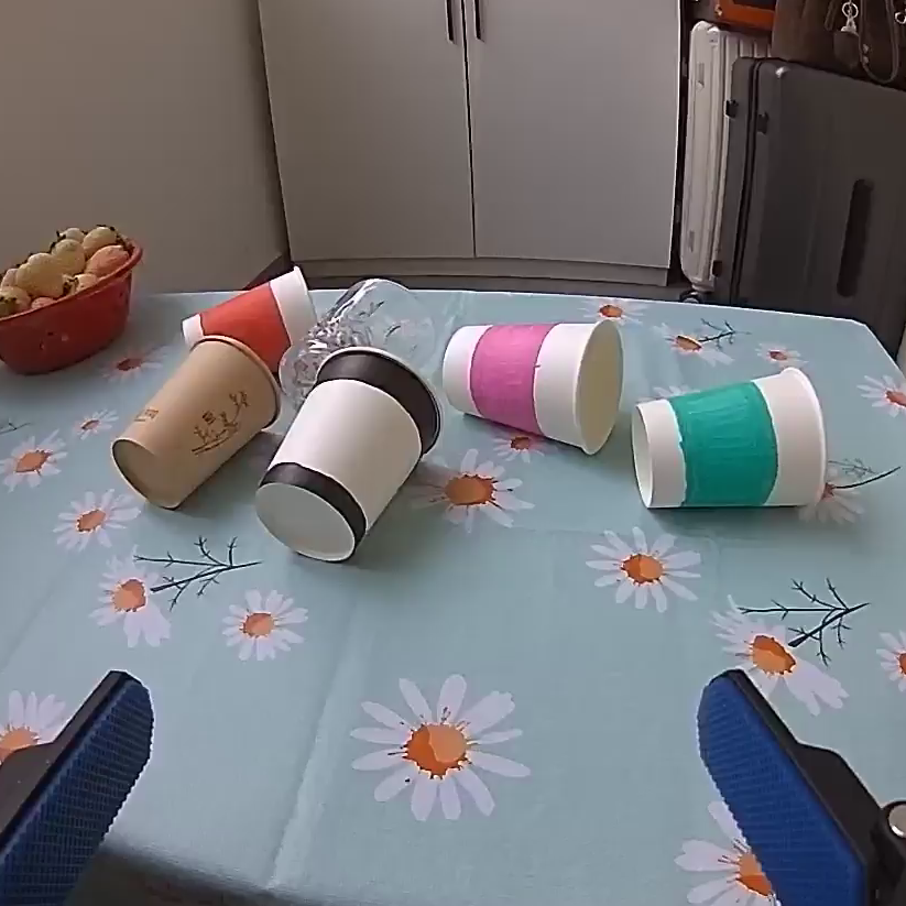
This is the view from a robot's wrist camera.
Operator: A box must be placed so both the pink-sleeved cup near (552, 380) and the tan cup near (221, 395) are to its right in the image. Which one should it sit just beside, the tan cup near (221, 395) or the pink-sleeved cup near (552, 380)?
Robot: The tan cup.
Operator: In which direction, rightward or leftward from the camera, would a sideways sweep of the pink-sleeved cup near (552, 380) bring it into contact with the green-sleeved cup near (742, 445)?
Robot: Rightward.
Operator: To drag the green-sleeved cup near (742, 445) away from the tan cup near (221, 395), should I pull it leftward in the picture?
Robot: No.
